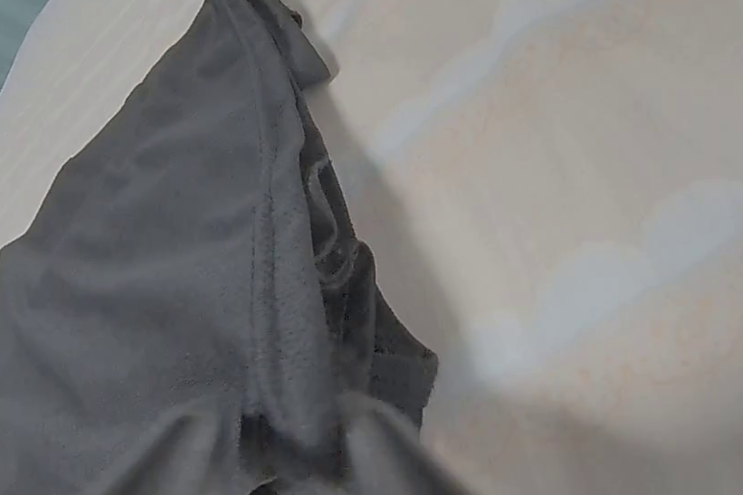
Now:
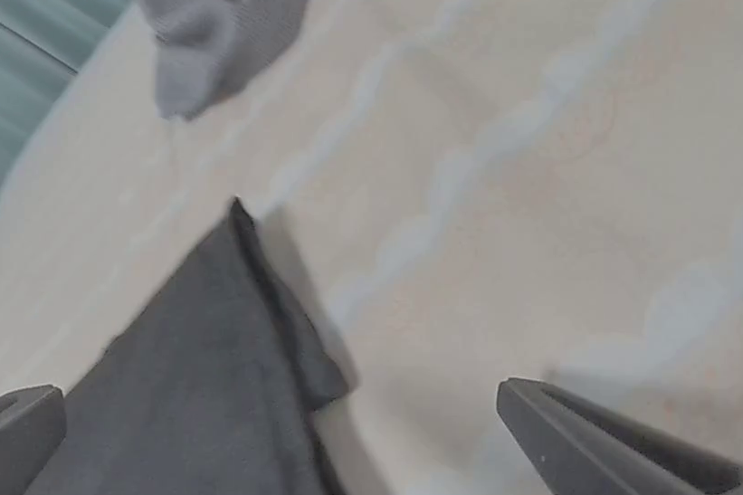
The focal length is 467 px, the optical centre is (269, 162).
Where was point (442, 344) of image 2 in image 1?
[412, 21]
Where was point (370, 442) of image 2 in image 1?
[346, 112]
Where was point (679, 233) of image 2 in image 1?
out of view
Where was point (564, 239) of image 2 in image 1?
out of view
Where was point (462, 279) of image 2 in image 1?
out of view
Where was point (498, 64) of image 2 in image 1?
out of view
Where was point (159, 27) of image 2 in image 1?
out of view
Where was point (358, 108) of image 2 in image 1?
out of view
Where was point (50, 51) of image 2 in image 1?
out of view
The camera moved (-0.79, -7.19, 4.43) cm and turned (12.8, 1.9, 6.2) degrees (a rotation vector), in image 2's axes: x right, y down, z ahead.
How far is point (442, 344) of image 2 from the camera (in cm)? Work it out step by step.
Same point in image 1: (412, 21)
Lens distortion: too large to triangulate
Estimated depth ≈ 12.6 cm
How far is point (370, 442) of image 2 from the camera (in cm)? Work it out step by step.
Same point in image 1: (346, 112)
Lens distortion: too large to triangulate
Estimated depth ≈ 12.6 cm
